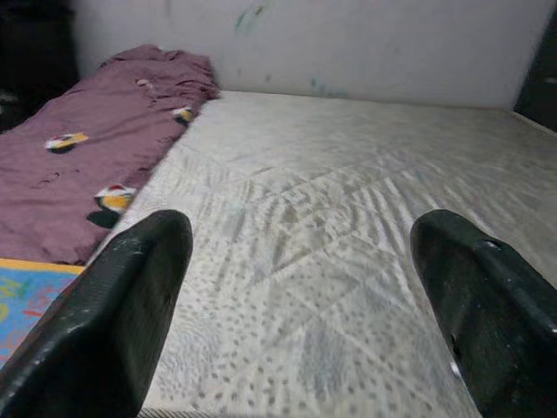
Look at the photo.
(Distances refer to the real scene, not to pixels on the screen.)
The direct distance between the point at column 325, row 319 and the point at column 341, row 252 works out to 14.7cm.
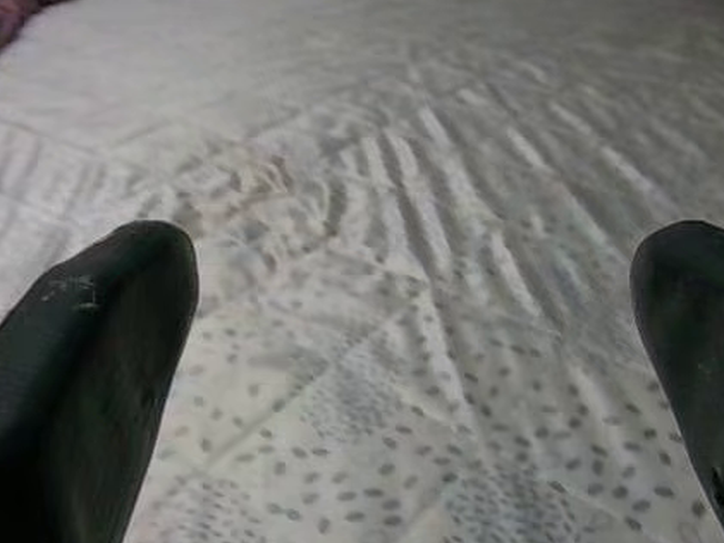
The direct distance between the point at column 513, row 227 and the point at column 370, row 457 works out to 24.0cm.
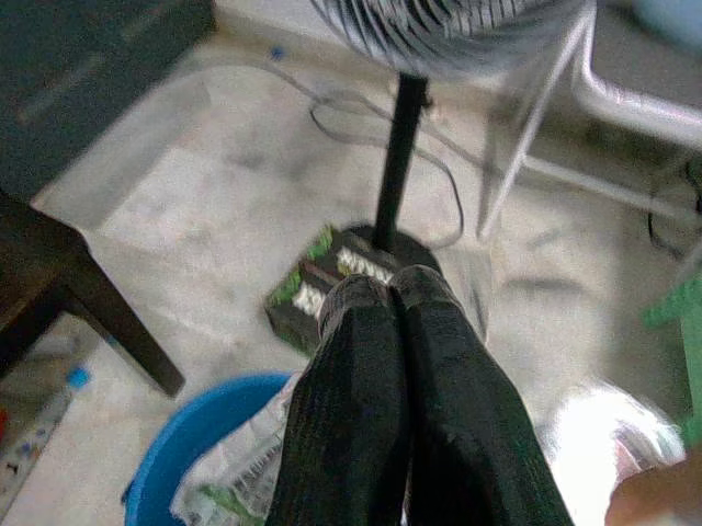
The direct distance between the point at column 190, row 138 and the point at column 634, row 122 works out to 89.1cm.
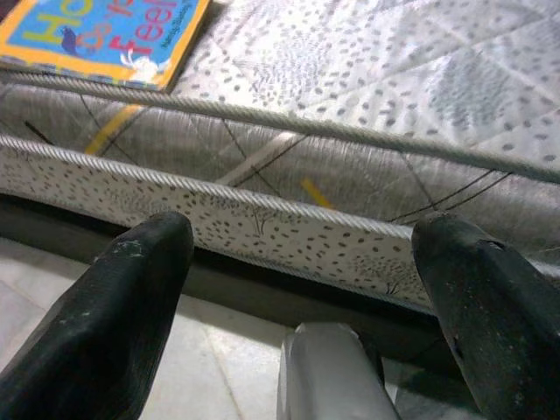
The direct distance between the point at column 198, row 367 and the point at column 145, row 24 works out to 48.0cm.
